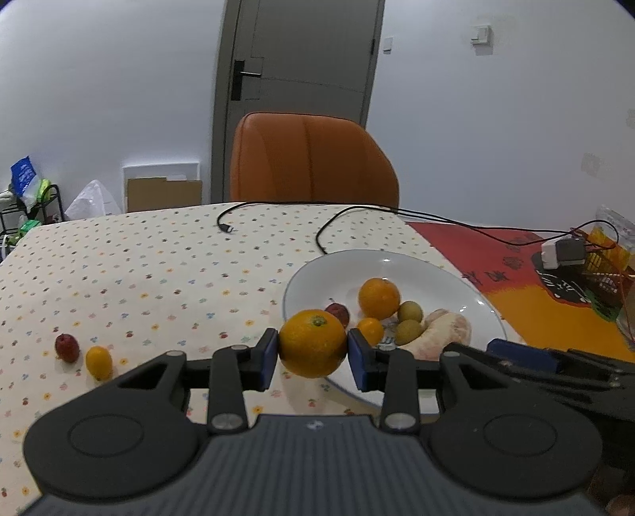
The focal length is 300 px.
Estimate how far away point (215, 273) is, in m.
0.317
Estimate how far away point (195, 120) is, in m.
1.358
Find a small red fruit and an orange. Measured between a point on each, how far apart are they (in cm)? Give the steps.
Small red fruit: pixel (67, 348), depth ≈ 17.3 cm
Orange: pixel (312, 348), depth ≈ 13.3 cm
Difference across the image ≈ 20.7 cm
Depth difference = 17.3 - 13.3 = 4.0 cm
Total distance = √(difference across the image² + depth difference²) = √(20.7² + 4.0²) = 21.1 cm
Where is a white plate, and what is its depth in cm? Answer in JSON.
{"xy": [336, 274], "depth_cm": 30.0}
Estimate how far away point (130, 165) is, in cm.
135.0
